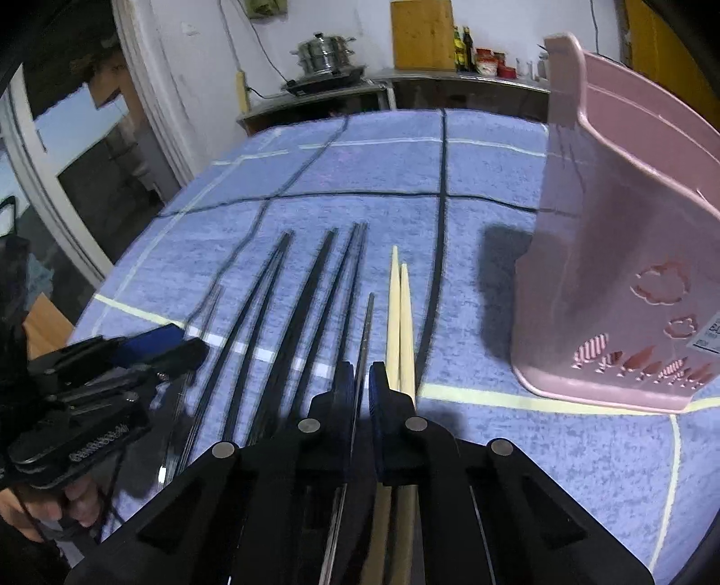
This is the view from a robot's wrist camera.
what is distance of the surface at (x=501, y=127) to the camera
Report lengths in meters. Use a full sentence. The surface at (x=501, y=127) has a depth from the camera of 0.307 metres.
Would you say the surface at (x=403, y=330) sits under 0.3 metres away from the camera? yes
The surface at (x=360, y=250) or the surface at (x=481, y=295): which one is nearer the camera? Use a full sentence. In this photo, of the surface at (x=360, y=250) and the surface at (x=481, y=295), the one closer to the camera is the surface at (x=481, y=295).
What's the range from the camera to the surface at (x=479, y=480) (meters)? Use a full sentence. The distance from the camera to the surface at (x=479, y=480) is 0.061 metres.
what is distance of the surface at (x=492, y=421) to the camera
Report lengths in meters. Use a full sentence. The surface at (x=492, y=421) sits 0.103 metres from the camera.
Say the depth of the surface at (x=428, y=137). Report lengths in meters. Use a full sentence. The surface at (x=428, y=137) sits 0.305 metres from the camera.
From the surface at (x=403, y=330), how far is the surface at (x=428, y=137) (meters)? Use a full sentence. The estimated distance from the surface at (x=428, y=137) to the surface at (x=403, y=330) is 0.289 metres.
